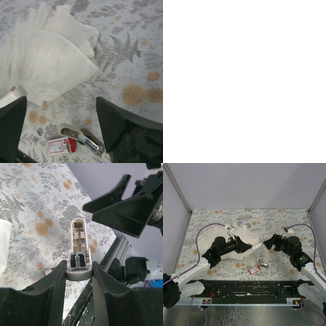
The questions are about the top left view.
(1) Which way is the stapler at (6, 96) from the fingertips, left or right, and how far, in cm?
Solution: 6.6 cm left.
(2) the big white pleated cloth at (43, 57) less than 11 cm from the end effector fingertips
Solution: Nope.
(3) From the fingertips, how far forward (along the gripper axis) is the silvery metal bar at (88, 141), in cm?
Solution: 0.8 cm.
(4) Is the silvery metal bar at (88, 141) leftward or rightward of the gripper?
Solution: Right.
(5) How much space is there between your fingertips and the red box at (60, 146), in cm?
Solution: 22.6 cm.
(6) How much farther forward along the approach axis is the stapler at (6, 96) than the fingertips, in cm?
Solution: 0.8 cm.
